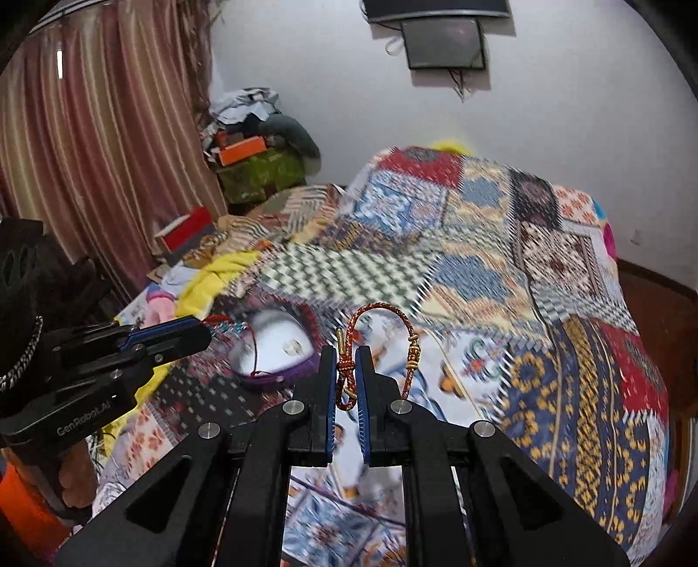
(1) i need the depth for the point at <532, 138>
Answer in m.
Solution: That's 0.937 m.
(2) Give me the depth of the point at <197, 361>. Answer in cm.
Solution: I'd estimate 31.9 cm.
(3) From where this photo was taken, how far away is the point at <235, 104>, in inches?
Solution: About 51.9 in from the camera.
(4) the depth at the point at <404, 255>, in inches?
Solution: I'd say 18.5 in.
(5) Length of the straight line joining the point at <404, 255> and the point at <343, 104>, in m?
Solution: I'd say 1.357 m.
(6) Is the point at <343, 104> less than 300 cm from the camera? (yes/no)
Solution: Yes
